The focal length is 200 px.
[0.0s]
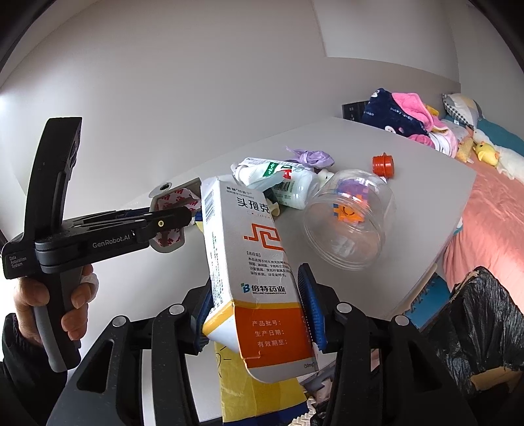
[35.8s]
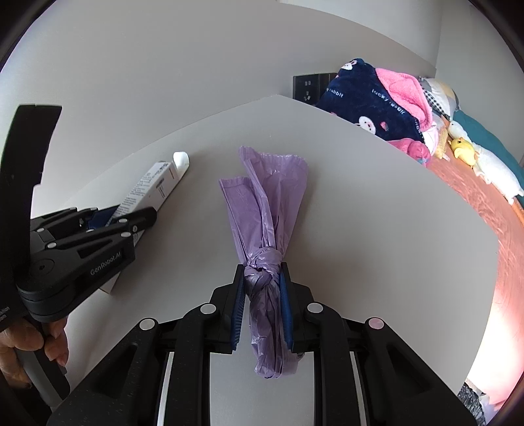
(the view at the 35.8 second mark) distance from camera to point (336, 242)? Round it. 0.15 m
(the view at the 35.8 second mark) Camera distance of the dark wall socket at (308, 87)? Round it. 0.40 m
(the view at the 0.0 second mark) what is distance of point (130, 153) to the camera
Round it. 0.39 m
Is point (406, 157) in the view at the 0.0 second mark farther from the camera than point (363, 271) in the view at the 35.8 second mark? yes
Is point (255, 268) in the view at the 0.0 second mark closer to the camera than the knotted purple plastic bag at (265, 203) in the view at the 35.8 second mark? yes
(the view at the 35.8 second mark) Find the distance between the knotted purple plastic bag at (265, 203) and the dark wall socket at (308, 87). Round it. 0.42 m
